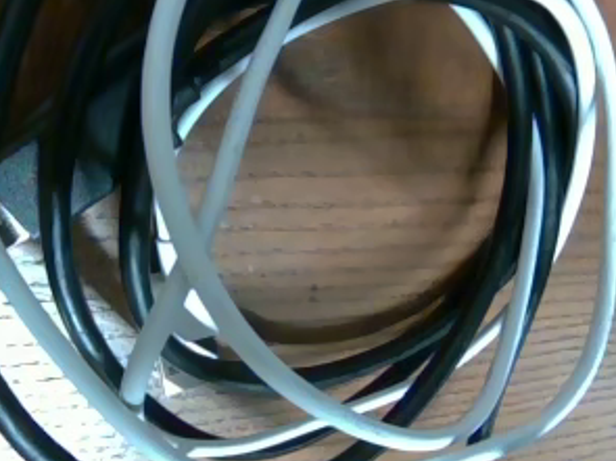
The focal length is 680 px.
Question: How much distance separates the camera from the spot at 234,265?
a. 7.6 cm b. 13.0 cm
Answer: b

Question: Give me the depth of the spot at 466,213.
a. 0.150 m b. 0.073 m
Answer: a

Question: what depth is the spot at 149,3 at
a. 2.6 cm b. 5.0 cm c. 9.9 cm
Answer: c

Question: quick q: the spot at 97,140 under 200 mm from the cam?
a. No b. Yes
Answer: b

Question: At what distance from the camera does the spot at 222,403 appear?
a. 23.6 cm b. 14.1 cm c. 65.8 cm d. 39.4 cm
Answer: b

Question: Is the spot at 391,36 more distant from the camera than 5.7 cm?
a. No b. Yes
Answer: b

